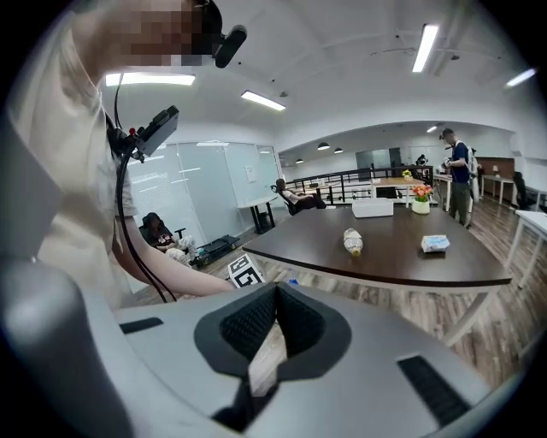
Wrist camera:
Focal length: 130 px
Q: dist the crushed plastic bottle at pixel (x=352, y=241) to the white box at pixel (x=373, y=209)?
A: Estimated: 0.45 metres.
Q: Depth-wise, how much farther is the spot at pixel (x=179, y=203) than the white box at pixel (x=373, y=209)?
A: The gap is 1.48 metres.
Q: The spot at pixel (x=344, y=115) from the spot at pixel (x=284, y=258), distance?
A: Around 4.19 metres.
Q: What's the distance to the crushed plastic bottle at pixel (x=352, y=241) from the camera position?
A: It's roughly 0.47 metres from the lens.
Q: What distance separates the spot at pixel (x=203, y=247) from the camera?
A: 2.46 metres or so.
